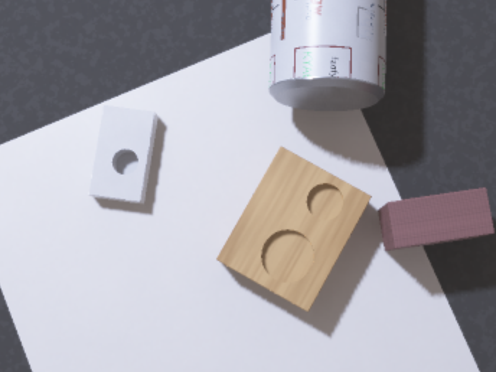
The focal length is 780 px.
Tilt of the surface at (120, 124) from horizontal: 0°
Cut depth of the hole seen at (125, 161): 12 mm
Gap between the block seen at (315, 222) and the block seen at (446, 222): 9 mm
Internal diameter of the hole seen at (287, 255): 34 mm
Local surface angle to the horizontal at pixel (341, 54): 10°
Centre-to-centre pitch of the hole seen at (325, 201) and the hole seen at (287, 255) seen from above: 42 mm
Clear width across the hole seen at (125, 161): 17 mm
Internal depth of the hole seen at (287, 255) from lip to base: 5 mm
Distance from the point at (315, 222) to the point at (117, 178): 134 mm
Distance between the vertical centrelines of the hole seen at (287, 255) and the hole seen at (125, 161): 124 mm
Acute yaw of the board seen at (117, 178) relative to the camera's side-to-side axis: 82°
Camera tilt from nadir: 8°
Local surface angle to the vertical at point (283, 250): 90°
